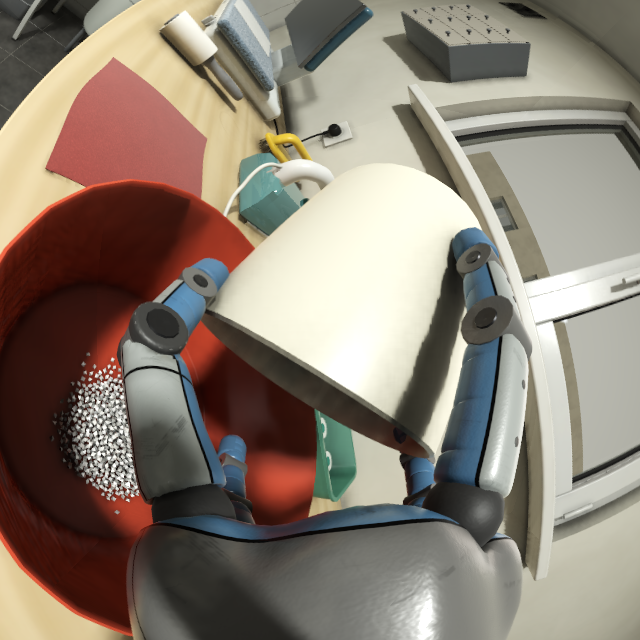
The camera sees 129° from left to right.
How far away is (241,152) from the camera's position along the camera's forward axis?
17.61 inches

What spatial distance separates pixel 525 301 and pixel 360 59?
104.3 cm

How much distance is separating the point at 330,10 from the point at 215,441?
2.799 ft

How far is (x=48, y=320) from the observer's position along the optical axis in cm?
12.4

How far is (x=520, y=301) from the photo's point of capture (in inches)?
15.72

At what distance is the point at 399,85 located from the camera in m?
0.666

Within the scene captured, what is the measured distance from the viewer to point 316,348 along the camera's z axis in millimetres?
70

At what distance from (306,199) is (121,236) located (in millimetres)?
390

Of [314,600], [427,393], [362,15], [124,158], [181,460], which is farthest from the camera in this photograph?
[362,15]

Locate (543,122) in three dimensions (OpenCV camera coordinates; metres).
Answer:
(0.718, -0.634, 0.552)

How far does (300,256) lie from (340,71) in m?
1.133

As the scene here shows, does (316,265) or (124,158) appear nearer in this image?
(316,265)

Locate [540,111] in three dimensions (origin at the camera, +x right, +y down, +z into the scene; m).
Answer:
(0.717, -0.678, 0.545)

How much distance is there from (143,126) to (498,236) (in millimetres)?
564

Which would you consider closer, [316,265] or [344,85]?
[316,265]

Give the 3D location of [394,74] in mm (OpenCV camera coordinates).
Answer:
(251, -826, 683)

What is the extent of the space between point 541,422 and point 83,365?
0.580m

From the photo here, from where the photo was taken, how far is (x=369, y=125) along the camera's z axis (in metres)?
0.669

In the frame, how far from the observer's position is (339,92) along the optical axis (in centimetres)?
74.1

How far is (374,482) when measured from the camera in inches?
19.75

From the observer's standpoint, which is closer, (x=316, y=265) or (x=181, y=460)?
(x=181, y=460)

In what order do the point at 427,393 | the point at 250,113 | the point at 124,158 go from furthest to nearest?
the point at 250,113, the point at 124,158, the point at 427,393

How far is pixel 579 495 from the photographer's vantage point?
0.355 meters
